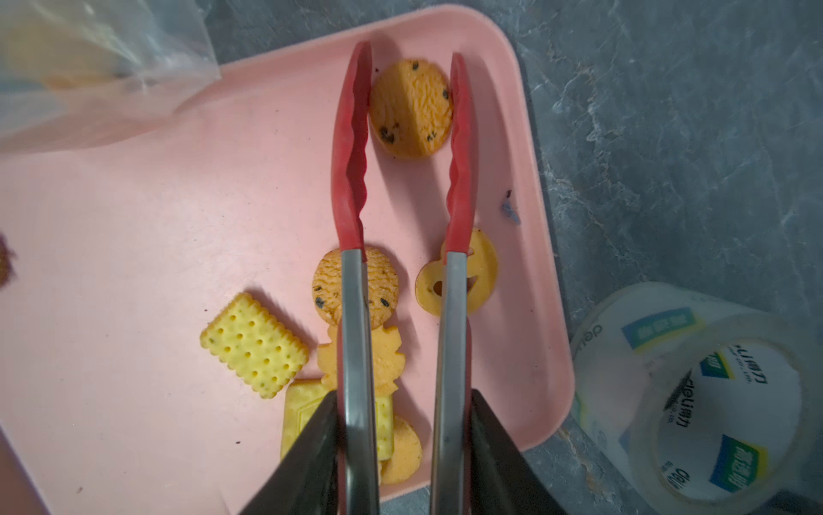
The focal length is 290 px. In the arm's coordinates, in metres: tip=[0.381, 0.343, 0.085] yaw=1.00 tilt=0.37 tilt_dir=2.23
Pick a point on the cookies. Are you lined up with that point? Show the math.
Cookies: pixel (254, 346)
Going straight down, the gripper lands at: (393, 343)
Error right in the picture: about -0.070 m
Error up in the picture: about -0.001 m
Picture right, in the arm's axes = (cos(yaw), sin(yaw)) = (cos(1.00), sin(1.00)) = (0.540, 0.841)
Picture up, in the arm's axes = (-sin(yaw), cos(yaw)) = (-0.841, 0.540)
Move = error right * picture right + error up * picture up = -0.070 * (0.540, 0.841) + (-0.001) * (-0.841, 0.540) = (-0.037, -0.059) m
Goal = tip + move = (0.381, 0.343) + (-0.037, -0.059) = (0.344, 0.284) m
Distance to move = sqrt((-0.037)^2 + (-0.059)^2) = 0.070 m
Lined up (within 0.02 m)? 0.070 >= 0.02, so no
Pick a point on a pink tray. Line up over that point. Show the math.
Pink tray: pixel (155, 200)
Going straight down, the gripper lands at: (393, 343)
Error right in the picture: about -0.115 m
Error up in the picture: about 0.066 m
Picture right, in the arm's axes = (cos(yaw), sin(yaw)) = (cos(1.00), sin(1.00)) = (0.540, 0.841)
Picture up, in the arm's axes = (-sin(yaw), cos(yaw)) = (-0.841, 0.540)
Move = error right * picture right + error up * picture up = -0.115 * (0.540, 0.841) + 0.066 * (-0.841, 0.540) = (-0.118, -0.061) m
Goal = tip + move = (0.381, 0.343) + (-0.118, -0.061) = (0.263, 0.282) m
Distance to move = sqrt((-0.118)^2 + (-0.061)^2) = 0.133 m
Lined up already (within 0.02 m)? 0.133 >= 0.02, so no
